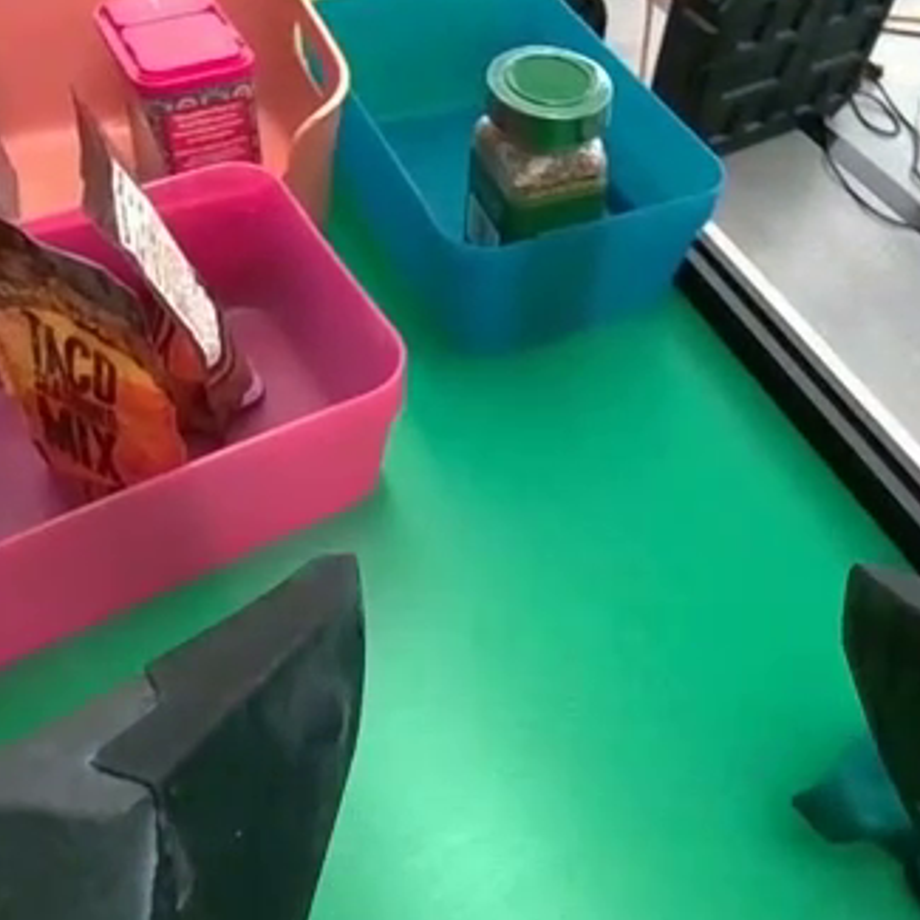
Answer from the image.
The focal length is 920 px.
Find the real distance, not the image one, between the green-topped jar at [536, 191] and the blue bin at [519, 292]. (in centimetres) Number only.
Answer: 4.1
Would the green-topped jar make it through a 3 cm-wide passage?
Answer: No
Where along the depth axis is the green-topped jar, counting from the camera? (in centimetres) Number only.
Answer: 33.7
